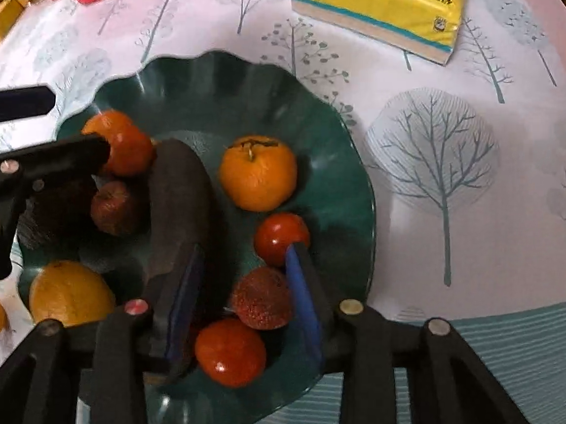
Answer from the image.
Distance (the dark green wavy plate seen at [211, 99], the red fruit seen at [261, 296]): 12.9 cm.
the small orange seen at [258, 171] measured width: 4.0 cm.
the red fruit seen at [261, 296] distance to camera: 12.4 cm.
